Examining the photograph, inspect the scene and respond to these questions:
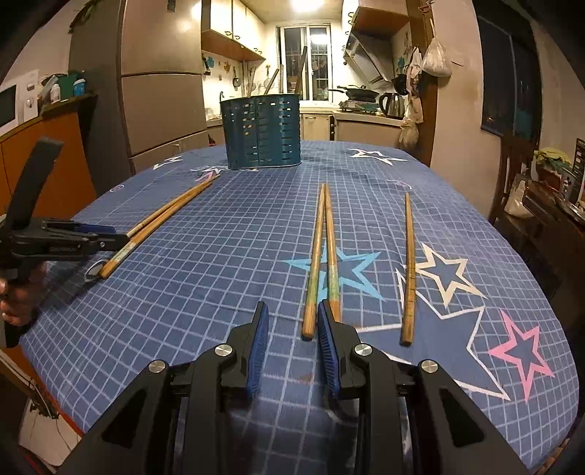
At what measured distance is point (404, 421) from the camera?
0.233 feet

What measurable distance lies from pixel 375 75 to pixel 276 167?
221.7 cm

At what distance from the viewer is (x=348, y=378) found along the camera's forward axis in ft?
0.209

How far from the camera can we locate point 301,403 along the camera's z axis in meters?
0.087

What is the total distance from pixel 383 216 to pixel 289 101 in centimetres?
26.9

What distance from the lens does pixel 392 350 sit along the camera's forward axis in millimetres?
106

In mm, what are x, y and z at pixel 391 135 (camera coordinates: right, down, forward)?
(676, -771, 1282)

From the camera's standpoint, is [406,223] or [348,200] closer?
[406,223]

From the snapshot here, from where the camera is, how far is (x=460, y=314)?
0.384 feet

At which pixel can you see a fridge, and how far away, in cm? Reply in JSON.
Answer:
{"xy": [161, 99], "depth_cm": 69.7}

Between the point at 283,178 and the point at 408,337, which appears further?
the point at 283,178

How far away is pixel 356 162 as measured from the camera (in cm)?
42.5

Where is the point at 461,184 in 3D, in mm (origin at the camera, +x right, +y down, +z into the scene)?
(1101, -420, 1114)

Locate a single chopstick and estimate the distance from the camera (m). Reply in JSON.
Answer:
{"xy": [410, 267], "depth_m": 0.154}

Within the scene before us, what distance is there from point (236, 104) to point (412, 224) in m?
0.350

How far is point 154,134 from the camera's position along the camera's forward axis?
0.735 m

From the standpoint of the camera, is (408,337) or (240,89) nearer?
(408,337)

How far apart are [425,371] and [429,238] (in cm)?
17.0

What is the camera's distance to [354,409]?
0.082 meters
